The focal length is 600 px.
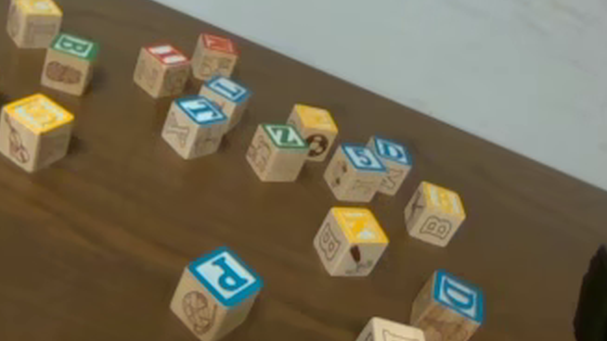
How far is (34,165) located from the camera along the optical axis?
0.338 metres

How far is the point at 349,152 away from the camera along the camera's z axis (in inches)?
17.40

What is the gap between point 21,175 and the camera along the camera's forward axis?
33.6cm

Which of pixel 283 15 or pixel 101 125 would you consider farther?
pixel 283 15

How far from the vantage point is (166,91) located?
45.7 centimetres

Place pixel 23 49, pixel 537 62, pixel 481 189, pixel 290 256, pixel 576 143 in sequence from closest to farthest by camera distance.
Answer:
pixel 290 256, pixel 23 49, pixel 481 189, pixel 537 62, pixel 576 143

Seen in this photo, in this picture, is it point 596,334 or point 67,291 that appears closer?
point 596,334

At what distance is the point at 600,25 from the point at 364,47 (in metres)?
0.219

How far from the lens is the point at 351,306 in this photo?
0.363 m

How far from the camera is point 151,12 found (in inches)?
22.81

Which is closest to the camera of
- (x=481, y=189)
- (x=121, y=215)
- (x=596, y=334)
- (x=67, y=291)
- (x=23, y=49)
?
(x=596, y=334)

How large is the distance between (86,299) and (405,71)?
0.419 m

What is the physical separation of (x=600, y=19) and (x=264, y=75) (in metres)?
0.317

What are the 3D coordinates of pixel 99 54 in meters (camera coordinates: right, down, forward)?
(-0.166, -0.094, 0.475)

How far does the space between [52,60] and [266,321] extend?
0.231 metres

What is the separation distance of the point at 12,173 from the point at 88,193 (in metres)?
0.044

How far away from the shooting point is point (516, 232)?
0.513 metres

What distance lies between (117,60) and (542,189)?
41.6 cm

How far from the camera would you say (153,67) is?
445 mm

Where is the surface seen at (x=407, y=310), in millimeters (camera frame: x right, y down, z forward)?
(63, 85, 381)

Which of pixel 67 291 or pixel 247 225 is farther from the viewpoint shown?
pixel 247 225

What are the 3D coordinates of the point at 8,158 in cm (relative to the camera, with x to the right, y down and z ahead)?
(-17.3, -0.7, 34.2)

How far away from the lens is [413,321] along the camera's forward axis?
0.368 meters
